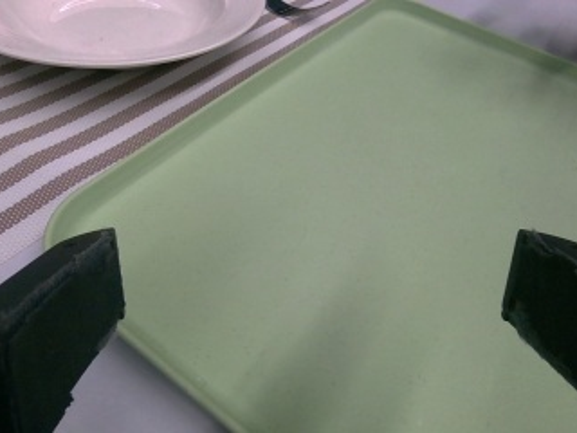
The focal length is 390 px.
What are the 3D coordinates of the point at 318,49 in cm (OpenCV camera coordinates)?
(2.3, -13.1, 30.7)

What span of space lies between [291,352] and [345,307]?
0.108ft

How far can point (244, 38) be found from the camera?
315mm

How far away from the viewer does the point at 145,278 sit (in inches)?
6.74

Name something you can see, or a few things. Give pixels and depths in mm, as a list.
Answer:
- tray (399, 181): 232 mm
- plate (92, 27): 282 mm

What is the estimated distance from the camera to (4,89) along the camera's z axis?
0.24 meters

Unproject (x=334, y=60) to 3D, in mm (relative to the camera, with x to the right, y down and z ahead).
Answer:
(36, -122, 306)

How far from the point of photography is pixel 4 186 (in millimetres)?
192

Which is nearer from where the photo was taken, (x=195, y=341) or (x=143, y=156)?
(x=195, y=341)

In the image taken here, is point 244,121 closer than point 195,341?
No

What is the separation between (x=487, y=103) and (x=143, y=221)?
0.26 metres

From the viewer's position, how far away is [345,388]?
6.08 inches

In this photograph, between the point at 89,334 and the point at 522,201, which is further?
the point at 522,201

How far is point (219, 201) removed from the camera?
20.4cm

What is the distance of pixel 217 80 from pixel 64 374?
0.792 ft

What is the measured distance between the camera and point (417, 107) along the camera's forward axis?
0.928ft

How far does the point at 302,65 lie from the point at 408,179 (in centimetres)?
12.4

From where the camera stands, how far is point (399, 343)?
169mm
